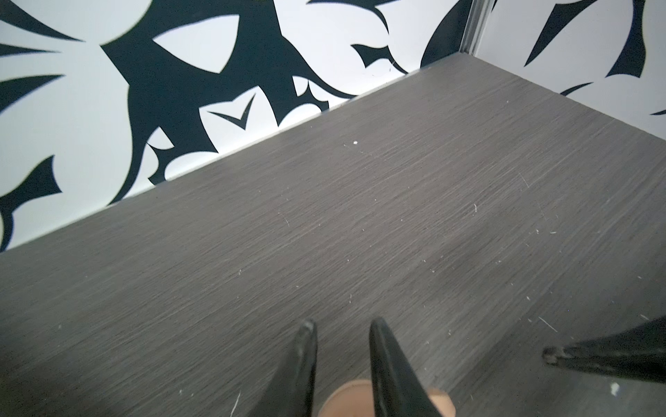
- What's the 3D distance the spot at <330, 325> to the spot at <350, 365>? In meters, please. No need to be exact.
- about 0.04 m
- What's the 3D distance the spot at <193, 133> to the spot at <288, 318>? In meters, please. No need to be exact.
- about 0.34 m
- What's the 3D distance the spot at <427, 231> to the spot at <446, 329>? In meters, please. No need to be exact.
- about 0.11 m
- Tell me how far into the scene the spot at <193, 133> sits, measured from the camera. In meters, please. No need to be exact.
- about 0.40 m
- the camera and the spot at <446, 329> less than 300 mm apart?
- yes
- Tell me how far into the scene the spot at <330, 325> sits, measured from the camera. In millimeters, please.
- about 245 mm
